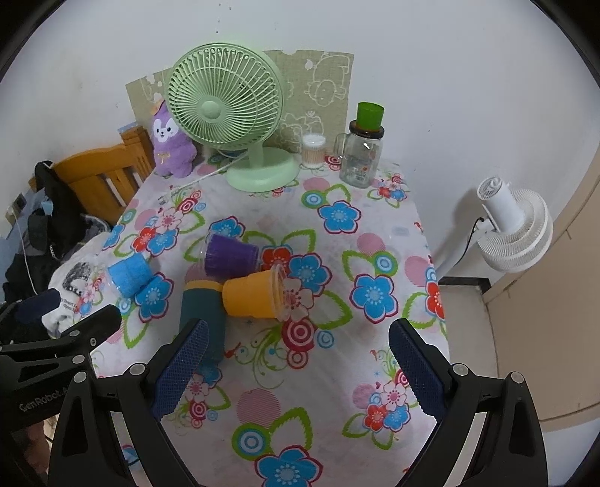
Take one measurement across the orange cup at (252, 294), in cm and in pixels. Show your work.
Actual size: about 6.0 cm
Opposite edges: (251, 273), (255, 318)
Size in pixels = sqrt((255 - 251)^2 + (318 - 273)^2) = 45 px
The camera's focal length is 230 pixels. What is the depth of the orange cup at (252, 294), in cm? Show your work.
Distance from the camera = focal length * actual size / size in pixels = 230 * 6.0 / 45 = 30.7 cm
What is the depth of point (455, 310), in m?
1.077
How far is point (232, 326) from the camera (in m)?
0.321
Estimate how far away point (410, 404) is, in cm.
24.8
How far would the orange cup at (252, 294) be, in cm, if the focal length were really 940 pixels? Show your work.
Distance from the camera = focal length * actual size / size in pixels = 940 * 6.0 / 45 = 125.3 cm
